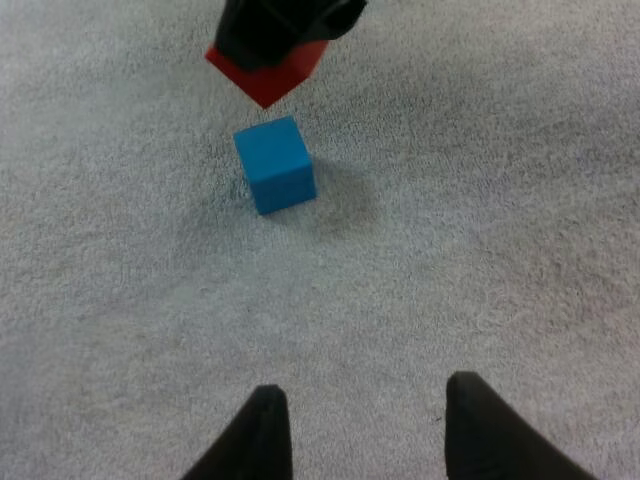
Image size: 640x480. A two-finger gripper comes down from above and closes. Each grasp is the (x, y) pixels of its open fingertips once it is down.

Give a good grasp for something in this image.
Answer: [[231, 191], [324, 160]]

